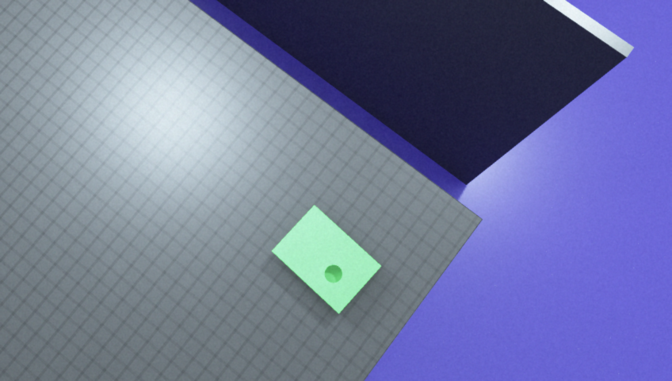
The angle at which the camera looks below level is 80 degrees.
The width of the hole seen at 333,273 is 3 centimeters.
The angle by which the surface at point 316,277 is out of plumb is 90 degrees.
